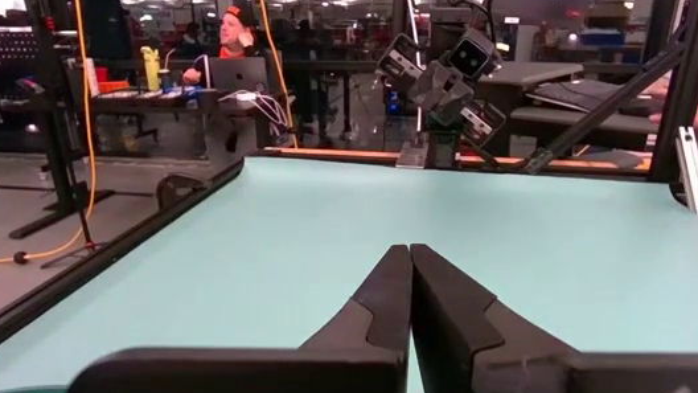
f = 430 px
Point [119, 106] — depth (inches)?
86
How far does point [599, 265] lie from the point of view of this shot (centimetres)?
47
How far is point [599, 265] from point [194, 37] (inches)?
148
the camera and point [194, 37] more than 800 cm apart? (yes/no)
No
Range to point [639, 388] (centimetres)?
3
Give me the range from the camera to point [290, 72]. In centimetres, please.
358
